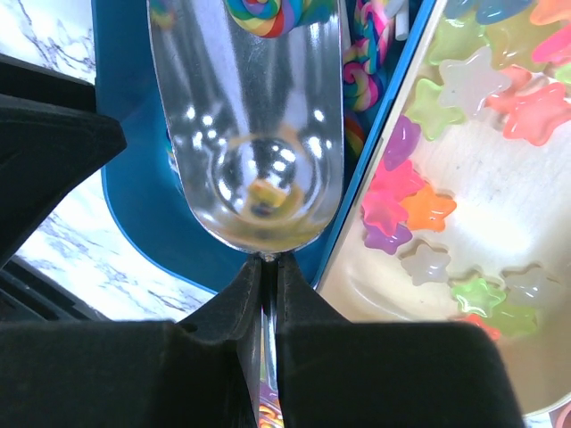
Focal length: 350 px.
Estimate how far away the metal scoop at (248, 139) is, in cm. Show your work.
Actual span: about 7.3 cm
Endpoints: (245, 31), (252, 252)
Span in the image = sqrt((252 - 245)^2 + (252 - 31)^2) = 221 px
Depth = focal length * actual span / span in the image = 350 * 7.3 / 221 = 11.6 cm
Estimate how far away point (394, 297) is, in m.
0.177
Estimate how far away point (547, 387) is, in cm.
15.2
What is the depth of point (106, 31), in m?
0.119
